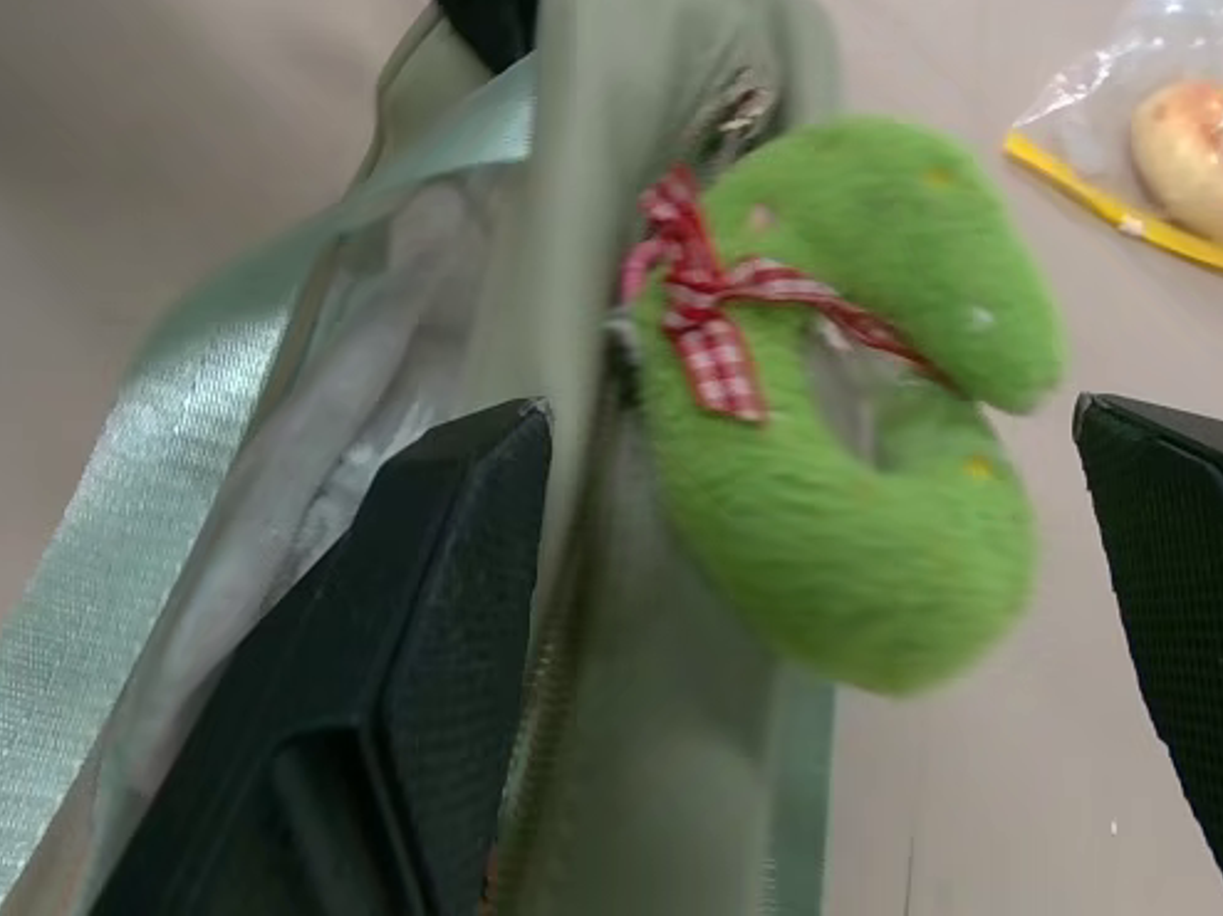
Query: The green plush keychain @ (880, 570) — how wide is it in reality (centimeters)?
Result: 4.6 centimeters.
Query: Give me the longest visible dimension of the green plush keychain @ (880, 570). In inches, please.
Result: 2.6 inches.
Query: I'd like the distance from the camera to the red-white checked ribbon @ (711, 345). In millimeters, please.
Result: 111 millimeters.
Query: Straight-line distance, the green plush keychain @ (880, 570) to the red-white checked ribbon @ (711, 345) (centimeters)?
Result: 3.1 centimeters.
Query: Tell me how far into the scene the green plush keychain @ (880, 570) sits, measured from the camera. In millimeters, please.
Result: 97 millimeters.
